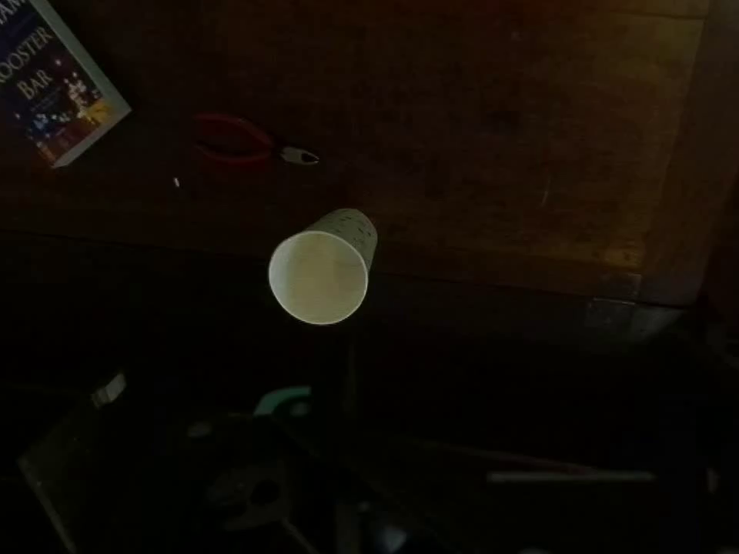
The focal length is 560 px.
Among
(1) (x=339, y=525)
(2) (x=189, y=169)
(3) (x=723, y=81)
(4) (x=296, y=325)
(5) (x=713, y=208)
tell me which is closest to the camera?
(1) (x=339, y=525)

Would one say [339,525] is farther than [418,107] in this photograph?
No

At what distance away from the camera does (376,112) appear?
0.523m

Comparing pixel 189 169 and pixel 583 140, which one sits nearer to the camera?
pixel 583 140

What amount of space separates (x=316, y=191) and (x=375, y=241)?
0.273 ft

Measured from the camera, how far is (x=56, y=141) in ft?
1.881

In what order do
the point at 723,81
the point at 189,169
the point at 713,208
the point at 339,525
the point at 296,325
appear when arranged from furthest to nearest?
the point at 296,325 → the point at 189,169 → the point at 713,208 → the point at 723,81 → the point at 339,525

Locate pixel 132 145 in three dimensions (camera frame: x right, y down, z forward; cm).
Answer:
(-24.0, -13.5, 59.2)

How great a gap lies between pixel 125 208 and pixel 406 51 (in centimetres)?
34.4

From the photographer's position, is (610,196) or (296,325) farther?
(296,325)

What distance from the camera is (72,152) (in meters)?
0.576

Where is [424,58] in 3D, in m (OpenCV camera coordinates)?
(0.049, -0.195, 0.501)

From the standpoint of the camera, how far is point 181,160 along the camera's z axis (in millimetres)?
587

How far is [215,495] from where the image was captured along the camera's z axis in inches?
4.01

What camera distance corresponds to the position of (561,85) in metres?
0.478

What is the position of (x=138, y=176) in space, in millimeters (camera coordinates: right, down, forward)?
(-240, -105, 606)

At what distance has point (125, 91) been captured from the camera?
1.866 feet

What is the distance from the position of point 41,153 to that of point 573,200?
1.792 feet

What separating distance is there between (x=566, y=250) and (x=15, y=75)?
549 mm

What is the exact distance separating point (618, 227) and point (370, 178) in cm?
24.1

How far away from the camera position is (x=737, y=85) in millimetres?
448

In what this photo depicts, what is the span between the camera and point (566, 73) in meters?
0.474

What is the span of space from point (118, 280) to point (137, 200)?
10.9cm
